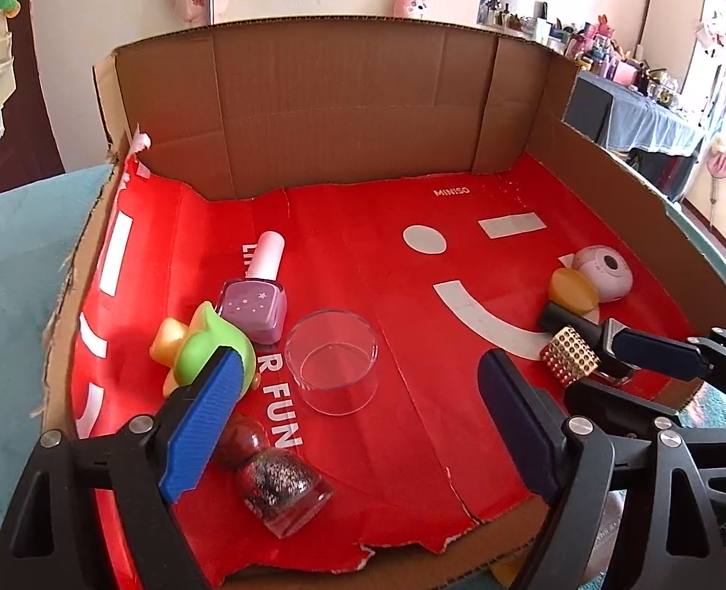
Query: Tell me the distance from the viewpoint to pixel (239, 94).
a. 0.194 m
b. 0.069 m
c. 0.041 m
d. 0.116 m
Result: a. 0.194 m
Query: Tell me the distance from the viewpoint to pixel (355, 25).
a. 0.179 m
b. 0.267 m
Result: a. 0.179 m
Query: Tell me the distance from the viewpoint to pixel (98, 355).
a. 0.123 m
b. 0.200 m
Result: a. 0.123 m
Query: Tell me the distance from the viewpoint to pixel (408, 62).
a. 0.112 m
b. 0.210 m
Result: b. 0.210 m
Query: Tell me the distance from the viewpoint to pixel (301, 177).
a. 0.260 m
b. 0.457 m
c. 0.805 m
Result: a. 0.260 m
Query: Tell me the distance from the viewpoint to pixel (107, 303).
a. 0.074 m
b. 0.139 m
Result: b. 0.139 m
